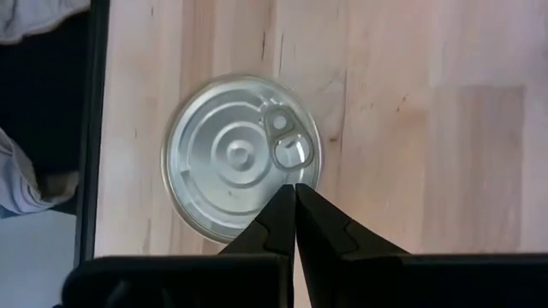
lens-to-spot at (x=309, y=104) distance (centimeters): 17.1
lens-to-spot at (x=136, y=50) distance (centimeters): 21.3
lens-to-pull-tab lid @ (x=241, y=167) distance (centimeters): 14.2
lens-to-spot at (x=55, y=73) distance (centimeters): 44.2
lens-to-spot at (x=158, y=240) distance (centimeters): 20.1
lens-to-spot at (x=450, y=129) distance (centimeters): 14.7
farther of the spot at (x=271, y=249) and the spot at (x=182, y=154): spot at (x=182, y=154)
